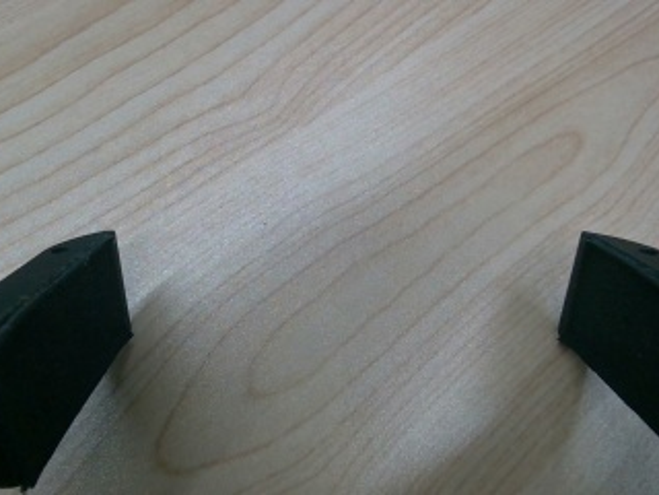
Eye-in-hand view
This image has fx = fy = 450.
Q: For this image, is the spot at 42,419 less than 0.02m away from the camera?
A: No
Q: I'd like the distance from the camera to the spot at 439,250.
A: 0.106m
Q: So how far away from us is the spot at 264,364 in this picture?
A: 0.094m
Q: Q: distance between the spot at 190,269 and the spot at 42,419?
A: 0.047m
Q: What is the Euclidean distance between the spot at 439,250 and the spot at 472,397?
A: 0.033m
